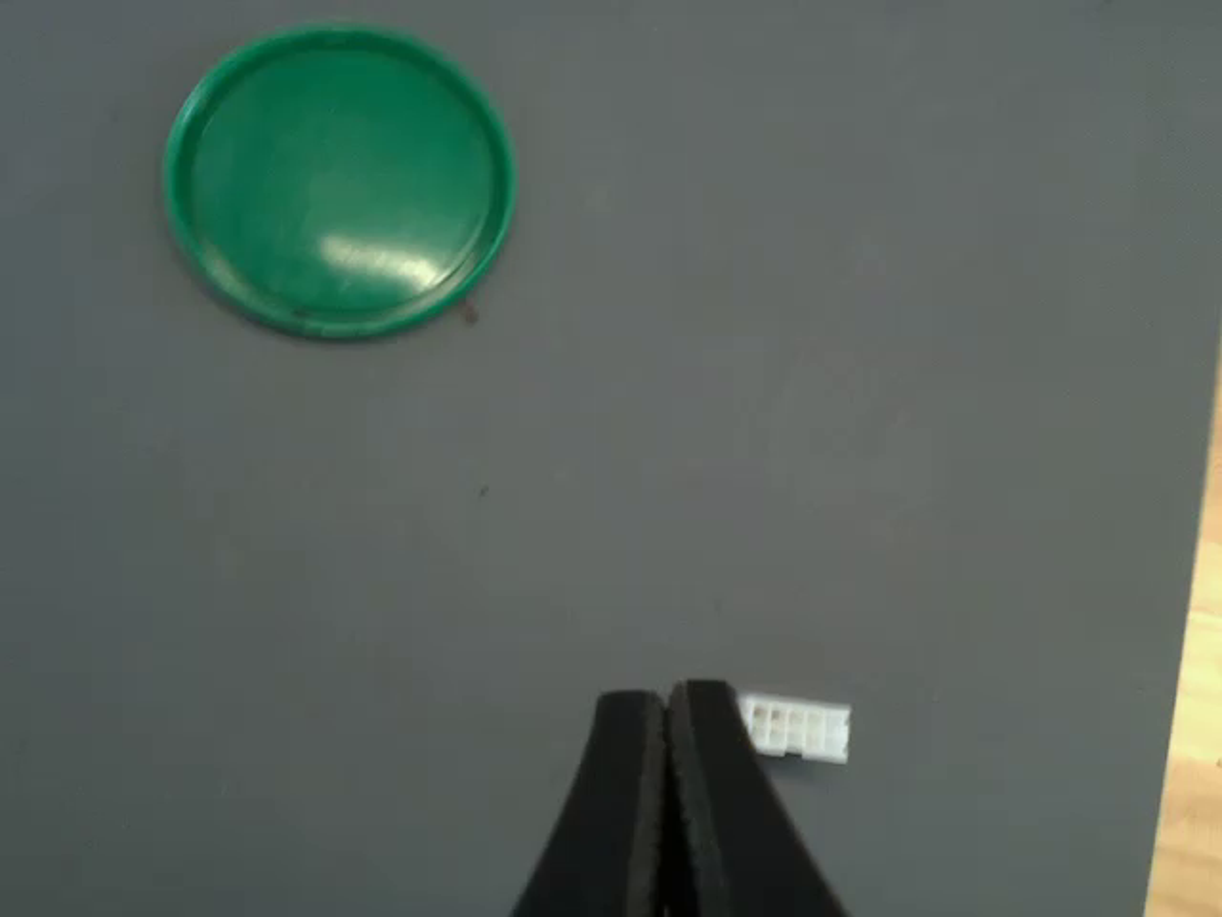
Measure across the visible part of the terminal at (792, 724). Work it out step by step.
Actual size ≈ 1.3 cm
Endpoints: (789, 755), (796, 699)
Size in the image = √((796 - 789)² + (755 - 699)²) = 56 px
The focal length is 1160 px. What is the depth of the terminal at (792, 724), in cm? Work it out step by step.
Distance = focal length · actual size / size in the image = 1160 · 1.3 / 56 = 26.9 cm
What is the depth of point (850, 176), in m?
0.326
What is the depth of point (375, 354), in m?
0.299
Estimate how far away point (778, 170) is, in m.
0.324
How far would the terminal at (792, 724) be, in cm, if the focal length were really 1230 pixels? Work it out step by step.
Distance = focal length · actual size / size in the image = 1230 · 1.3 / 56 = 28.6 cm
